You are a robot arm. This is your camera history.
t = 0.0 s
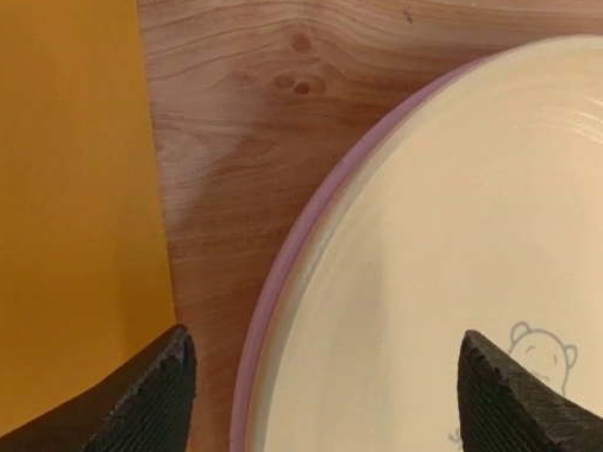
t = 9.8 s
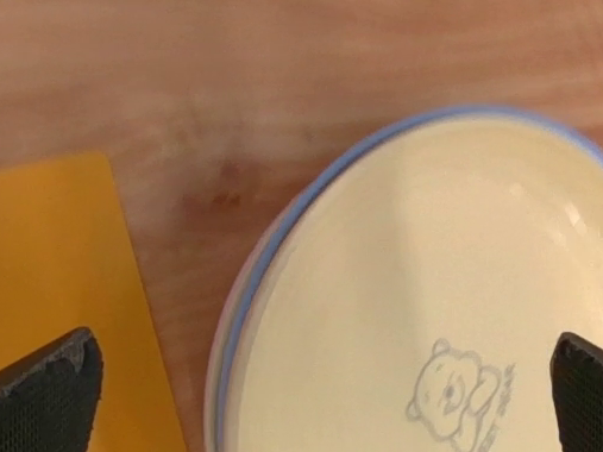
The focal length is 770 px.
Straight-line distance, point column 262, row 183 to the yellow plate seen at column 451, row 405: 11cm.
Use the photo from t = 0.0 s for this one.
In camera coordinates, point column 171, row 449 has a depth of 12cm.
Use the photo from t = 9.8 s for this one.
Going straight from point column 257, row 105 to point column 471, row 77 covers 10cm.
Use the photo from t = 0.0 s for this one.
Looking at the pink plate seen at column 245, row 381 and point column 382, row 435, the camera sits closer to the pink plate seen at column 245, row 381.
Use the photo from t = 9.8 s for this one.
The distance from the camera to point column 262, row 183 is 29cm.
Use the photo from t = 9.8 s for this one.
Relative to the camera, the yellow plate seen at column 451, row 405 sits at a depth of 30cm.
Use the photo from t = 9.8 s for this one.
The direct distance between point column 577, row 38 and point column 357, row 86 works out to 11cm.
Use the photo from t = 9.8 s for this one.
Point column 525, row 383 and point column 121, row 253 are 17cm apart.
